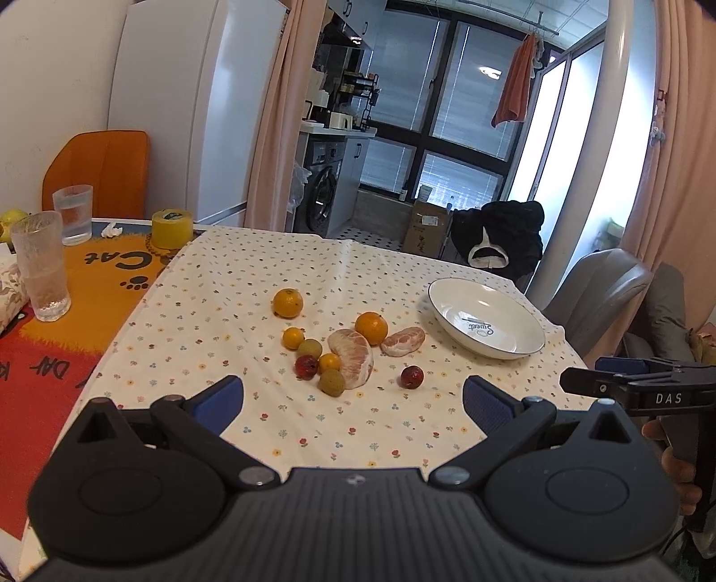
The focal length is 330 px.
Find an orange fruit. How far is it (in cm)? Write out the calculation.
Position in the image: (371, 326)
Endpoints: (360, 315), (384, 339)
Apparent span = sqrt((384 - 360)^2 + (339 - 315)^2) = 34 px
Actual span ≈ 4.2 cm
Distance = focal length * actual span / apparent span = 330 * 4.2 / 34 = 40.8 cm
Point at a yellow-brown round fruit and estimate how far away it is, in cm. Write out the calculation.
Position in the image: (331, 383)
Endpoints: (320, 377), (344, 389)
Apparent span = sqrt((344 - 320)^2 + (389 - 377)^2) = 27 px
Actual span ≈ 2.7 cm
Distance = focal length * actual span / apparent span = 330 * 2.7 / 27 = 33.0 cm
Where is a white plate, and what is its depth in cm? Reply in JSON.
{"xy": [478, 316], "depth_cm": 54.4}
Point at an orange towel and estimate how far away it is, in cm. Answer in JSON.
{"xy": [515, 93], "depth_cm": 171.6}
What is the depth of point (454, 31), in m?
2.133
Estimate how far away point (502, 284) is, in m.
0.727
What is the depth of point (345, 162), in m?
2.318
